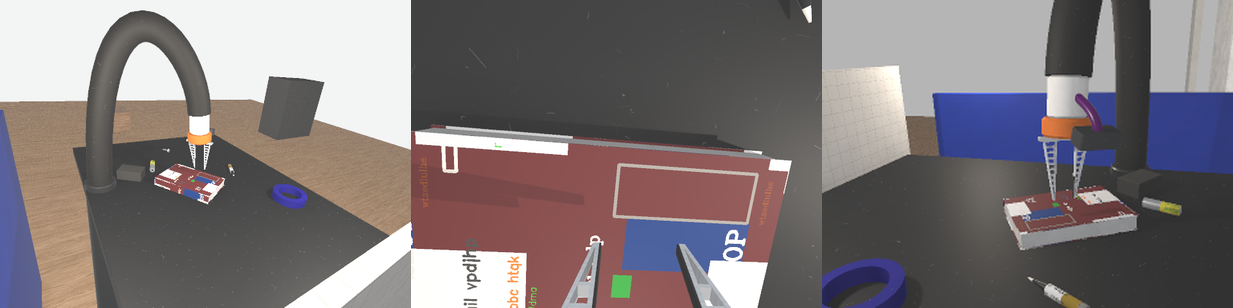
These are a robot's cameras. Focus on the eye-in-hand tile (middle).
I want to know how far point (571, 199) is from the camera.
13.5 centimetres
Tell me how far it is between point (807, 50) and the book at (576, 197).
15.9 centimetres
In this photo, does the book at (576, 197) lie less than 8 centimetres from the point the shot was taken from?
nope
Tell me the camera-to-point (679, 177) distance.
13.6 centimetres
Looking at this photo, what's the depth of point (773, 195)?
14.3 centimetres
